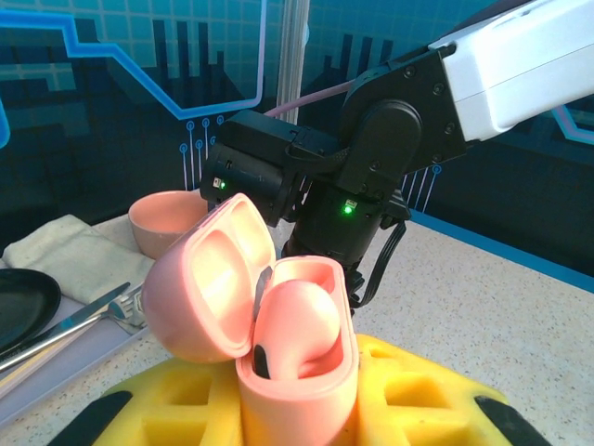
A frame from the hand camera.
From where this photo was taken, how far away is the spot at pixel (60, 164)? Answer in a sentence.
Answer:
The estimated depth of the spot at pixel (60, 164) from the camera is 0.509m.
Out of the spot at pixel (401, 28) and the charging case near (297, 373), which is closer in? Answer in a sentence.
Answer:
Of the spot at pixel (401, 28) and the charging case near (297, 373), the shallower in depth is the charging case near (297, 373).
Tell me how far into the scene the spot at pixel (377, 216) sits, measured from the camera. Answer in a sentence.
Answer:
The spot at pixel (377, 216) appears at a camera distance of 0.239m.
